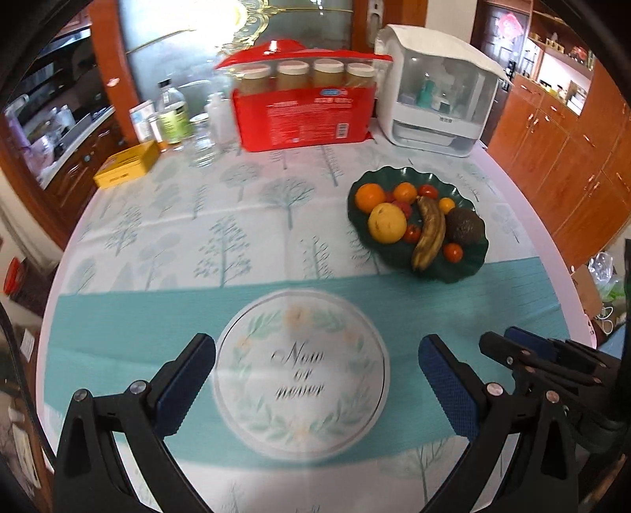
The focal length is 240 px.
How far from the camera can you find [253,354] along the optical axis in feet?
0.852

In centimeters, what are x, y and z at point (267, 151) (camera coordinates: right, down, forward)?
(-9.9, -24.8, 47.3)

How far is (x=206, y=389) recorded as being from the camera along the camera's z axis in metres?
0.234

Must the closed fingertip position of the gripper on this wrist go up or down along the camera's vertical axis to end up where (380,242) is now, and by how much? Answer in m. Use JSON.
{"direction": "up", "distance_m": 0.069}

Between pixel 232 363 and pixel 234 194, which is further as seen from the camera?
pixel 234 194

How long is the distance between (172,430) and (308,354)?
0.208 metres

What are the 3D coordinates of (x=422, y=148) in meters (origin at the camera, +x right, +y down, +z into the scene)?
(0.262, -0.287, 0.493)

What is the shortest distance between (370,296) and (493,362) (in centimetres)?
20.3

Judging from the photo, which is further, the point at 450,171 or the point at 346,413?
the point at 450,171

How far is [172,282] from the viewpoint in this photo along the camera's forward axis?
30.6cm

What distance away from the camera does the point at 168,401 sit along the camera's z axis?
65 mm

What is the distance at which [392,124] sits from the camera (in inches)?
17.60

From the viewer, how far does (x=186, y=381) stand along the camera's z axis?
3.13 inches

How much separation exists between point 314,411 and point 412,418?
112mm

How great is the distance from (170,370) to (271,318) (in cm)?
20.9

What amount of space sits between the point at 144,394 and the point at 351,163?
0.480 metres

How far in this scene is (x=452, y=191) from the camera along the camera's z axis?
37.9 centimetres

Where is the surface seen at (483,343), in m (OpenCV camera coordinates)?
(0.132, 0.060, 0.149)

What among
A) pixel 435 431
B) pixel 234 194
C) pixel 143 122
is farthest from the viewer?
pixel 143 122

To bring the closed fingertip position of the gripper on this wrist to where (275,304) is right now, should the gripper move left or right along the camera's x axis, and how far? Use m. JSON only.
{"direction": "left", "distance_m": 0.048}

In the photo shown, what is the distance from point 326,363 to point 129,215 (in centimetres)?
46.0

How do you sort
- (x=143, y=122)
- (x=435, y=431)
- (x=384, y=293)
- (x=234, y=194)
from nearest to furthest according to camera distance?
(x=435, y=431), (x=384, y=293), (x=234, y=194), (x=143, y=122)

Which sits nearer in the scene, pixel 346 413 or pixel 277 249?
pixel 346 413

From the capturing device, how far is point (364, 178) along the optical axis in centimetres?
38.3

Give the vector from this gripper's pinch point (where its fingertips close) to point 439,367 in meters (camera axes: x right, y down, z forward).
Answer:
(0.053, 0.007, -0.046)

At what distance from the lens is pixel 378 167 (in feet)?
1.460

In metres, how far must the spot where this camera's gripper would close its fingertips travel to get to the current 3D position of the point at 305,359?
0.145
